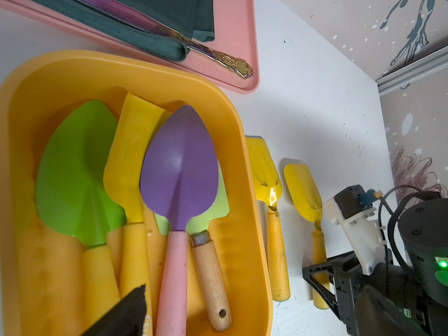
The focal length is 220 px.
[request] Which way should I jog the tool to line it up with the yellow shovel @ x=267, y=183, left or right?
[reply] Right
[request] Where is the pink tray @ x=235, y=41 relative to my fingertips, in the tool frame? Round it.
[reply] 1 in to the left; 4 in up; 12 in forward
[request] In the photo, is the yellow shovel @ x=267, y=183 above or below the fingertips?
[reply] Above
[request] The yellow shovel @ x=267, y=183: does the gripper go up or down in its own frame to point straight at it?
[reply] Down
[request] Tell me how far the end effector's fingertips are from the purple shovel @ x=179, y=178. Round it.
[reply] Around 6 in
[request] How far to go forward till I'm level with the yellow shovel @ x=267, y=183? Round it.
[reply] Around 7 in
